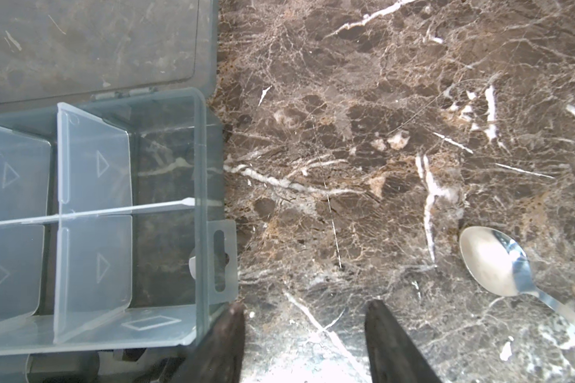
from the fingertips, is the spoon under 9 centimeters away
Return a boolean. False
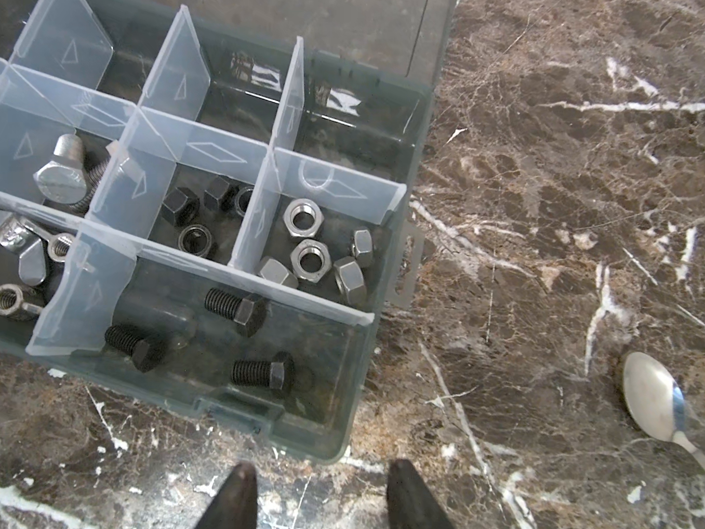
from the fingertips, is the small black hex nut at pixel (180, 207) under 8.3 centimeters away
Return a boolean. False
